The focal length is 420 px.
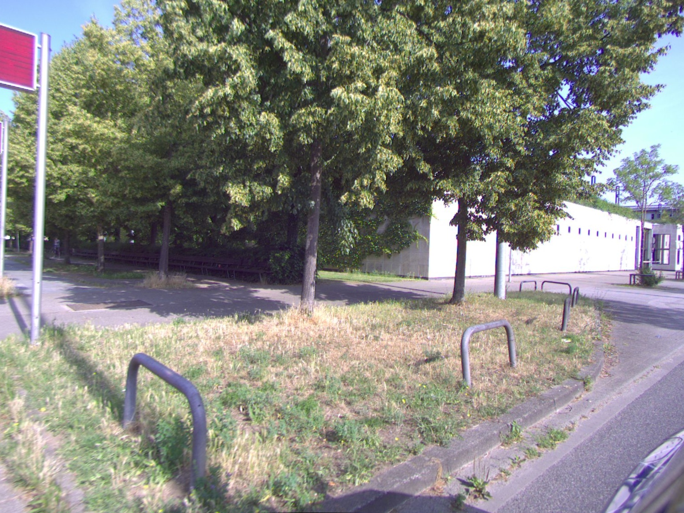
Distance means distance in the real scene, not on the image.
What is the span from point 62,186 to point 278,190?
13626 millimetres

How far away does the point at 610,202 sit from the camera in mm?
41778

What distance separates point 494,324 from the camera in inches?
320

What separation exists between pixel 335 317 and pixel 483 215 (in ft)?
14.1

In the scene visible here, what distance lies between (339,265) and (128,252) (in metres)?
13.7

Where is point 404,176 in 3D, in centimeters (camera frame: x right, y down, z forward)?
(177, -221, 1235)

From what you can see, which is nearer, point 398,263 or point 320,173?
point 320,173

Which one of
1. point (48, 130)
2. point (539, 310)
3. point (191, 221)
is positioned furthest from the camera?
point (191, 221)

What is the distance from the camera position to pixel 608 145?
8.64 m

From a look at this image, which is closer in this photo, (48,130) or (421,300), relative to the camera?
(48,130)

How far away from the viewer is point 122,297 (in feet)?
32.5

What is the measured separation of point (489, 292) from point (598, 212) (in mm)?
31083

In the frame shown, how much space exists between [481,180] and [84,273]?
15534 mm

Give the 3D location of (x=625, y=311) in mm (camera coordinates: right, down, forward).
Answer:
(7581, 1418, 11986)

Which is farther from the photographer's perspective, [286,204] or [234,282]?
[234,282]

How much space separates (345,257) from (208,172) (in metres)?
19.0

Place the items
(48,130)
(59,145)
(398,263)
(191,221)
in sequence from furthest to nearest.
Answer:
(398,263) > (59,145) > (191,221) > (48,130)

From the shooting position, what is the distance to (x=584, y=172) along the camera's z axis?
10128 millimetres

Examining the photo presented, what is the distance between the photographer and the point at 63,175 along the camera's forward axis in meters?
15.0

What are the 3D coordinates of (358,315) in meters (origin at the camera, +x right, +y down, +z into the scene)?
(0.33, 1.12, 8.43)

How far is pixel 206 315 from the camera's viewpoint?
311 inches

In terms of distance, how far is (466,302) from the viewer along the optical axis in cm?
1090

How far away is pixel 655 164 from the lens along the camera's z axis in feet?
76.0
